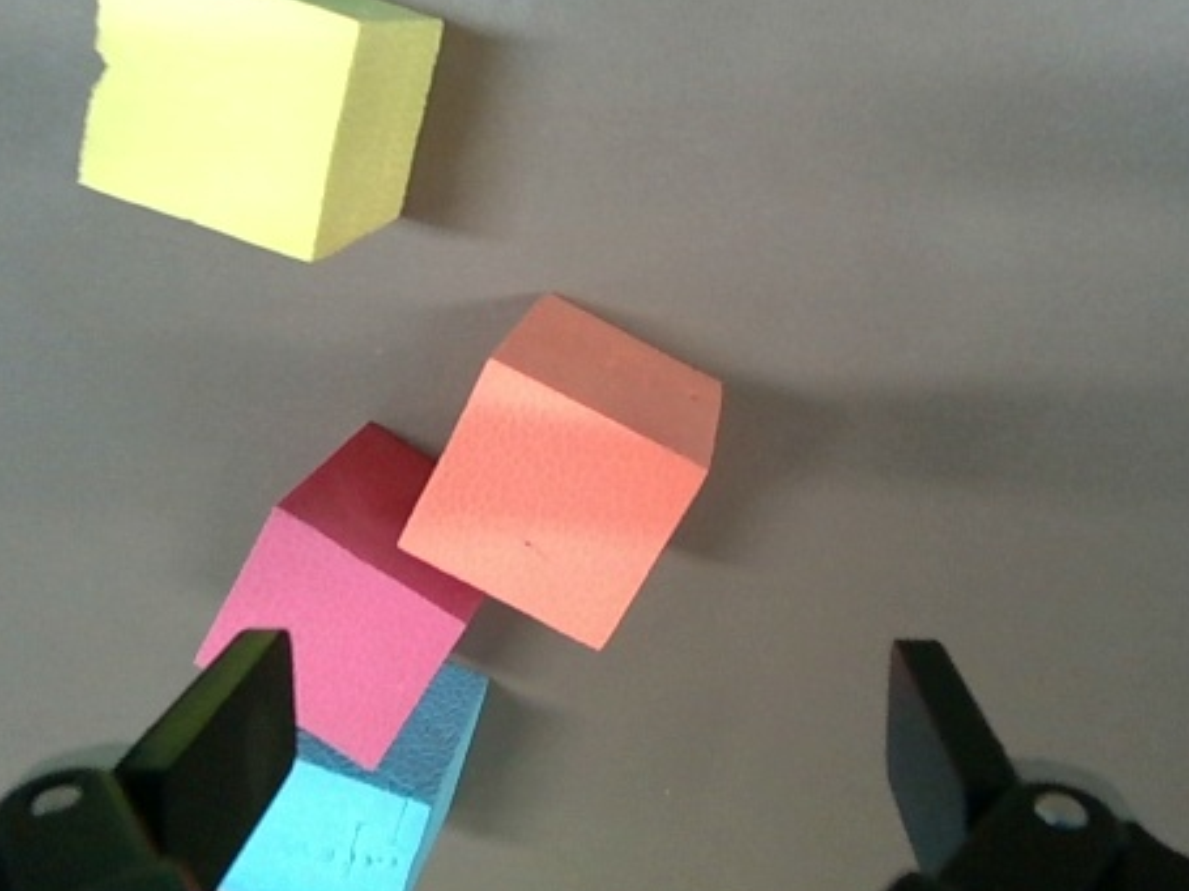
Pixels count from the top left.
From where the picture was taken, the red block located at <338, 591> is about 10.6 inches away.
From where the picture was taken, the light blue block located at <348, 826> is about 11.6 inches away.
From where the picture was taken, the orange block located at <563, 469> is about 9.8 inches away.
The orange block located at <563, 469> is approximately 2.3 inches in width.
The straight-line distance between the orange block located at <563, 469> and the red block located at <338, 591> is 3.0 inches.
